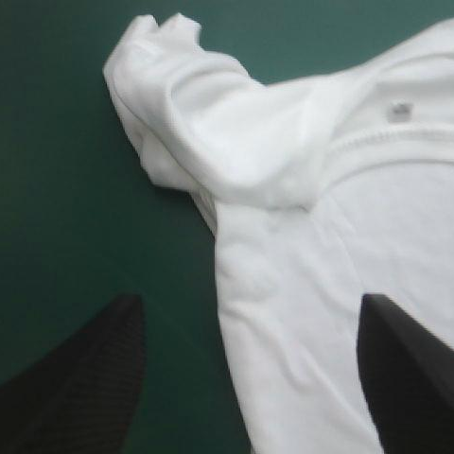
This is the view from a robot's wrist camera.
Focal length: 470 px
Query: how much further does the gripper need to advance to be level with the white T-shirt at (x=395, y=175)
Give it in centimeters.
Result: 19.2
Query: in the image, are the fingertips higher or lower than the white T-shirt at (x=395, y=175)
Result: lower
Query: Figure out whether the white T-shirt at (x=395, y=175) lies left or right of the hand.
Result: right
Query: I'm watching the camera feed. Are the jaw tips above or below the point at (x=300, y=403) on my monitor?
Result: above
